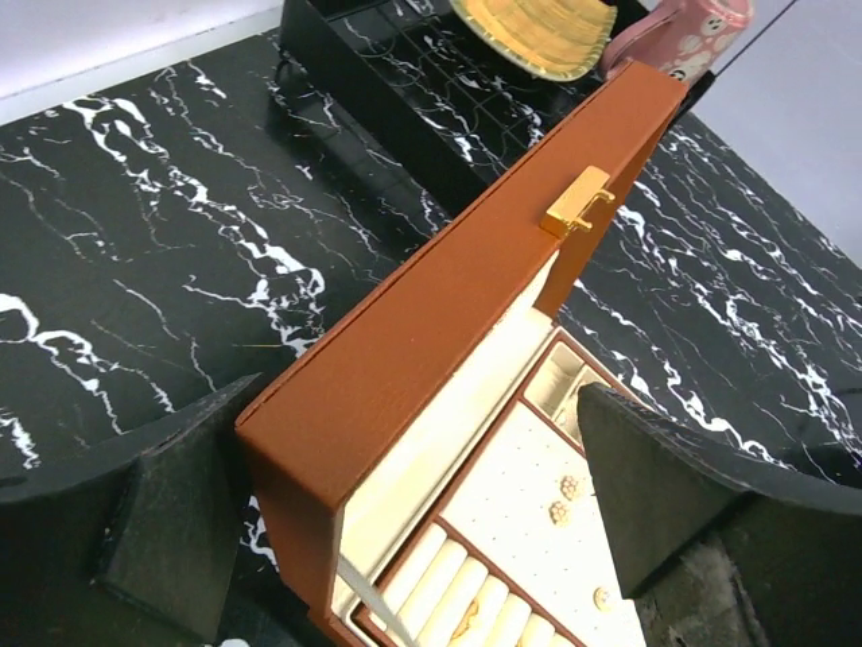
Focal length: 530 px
How far must the jaws travel forward to reach the level of the box seen at (414, 444)?
1) 1.0 inches
2) 1.7 inches
3) 0.6 inches
Answer:
2
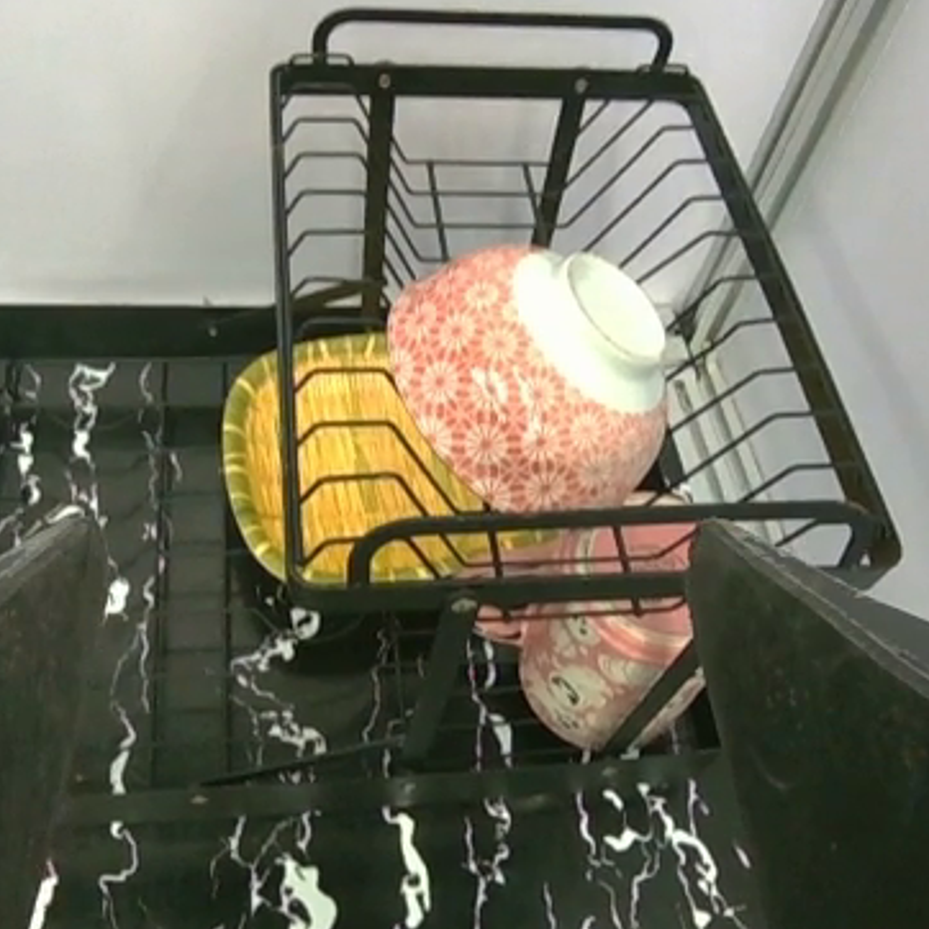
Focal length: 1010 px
How far must the jaws travel forward to reach the level of the red-patterned bowl seen at (524, 350)?
1) 10.1 inches
2) 5.7 inches
3) 1.8 inches
4) 3.2 inches
Answer:
2
